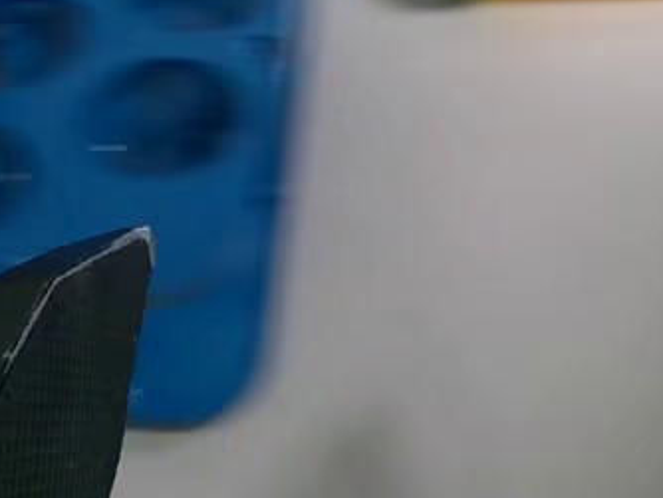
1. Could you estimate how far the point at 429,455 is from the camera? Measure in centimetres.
About 14.6 cm
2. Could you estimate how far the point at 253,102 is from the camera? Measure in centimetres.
About 14.4 cm
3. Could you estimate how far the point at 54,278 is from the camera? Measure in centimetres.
About 7.6 cm
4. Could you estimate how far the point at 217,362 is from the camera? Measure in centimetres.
About 15.1 cm
